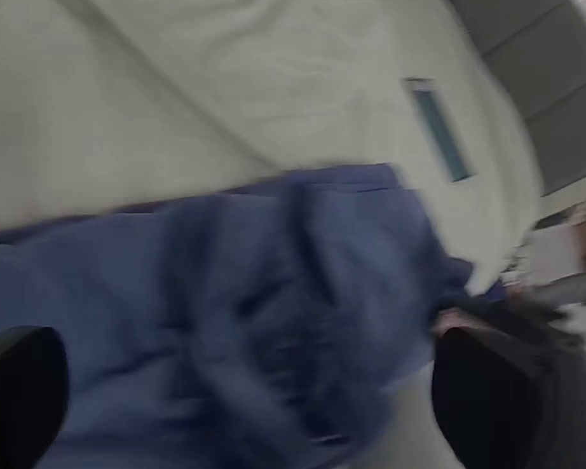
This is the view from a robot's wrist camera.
sensor-to-pixel <116, 410> distance:
16.4 centimeters
larger camera distance pixel <274, 146> or pixel <316, 396>:
pixel <274, 146>
which nearer pixel <337, 163> vs pixel <162, 13>:
pixel <162, 13>
